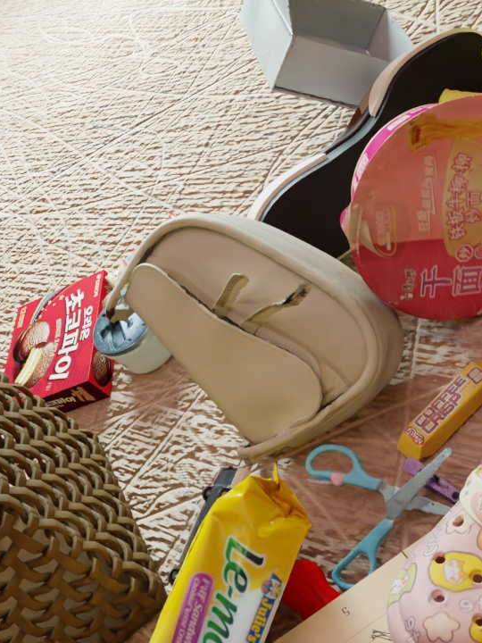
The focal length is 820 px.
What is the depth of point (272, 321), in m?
0.599
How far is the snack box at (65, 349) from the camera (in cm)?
92.4
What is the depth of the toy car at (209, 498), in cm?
66.8
